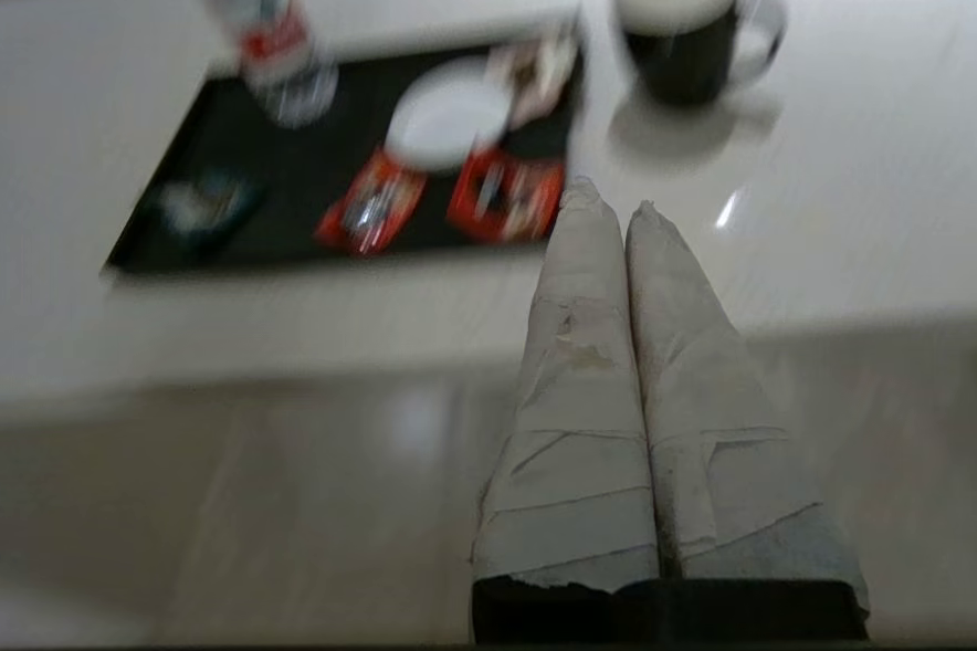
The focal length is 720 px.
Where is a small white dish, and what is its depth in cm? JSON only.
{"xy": [452, 108], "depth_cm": 53.7}
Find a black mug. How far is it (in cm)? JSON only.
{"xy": [683, 3], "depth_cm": 46.8}
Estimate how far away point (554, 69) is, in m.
0.54
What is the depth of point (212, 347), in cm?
46.0
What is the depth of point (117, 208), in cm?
54.6
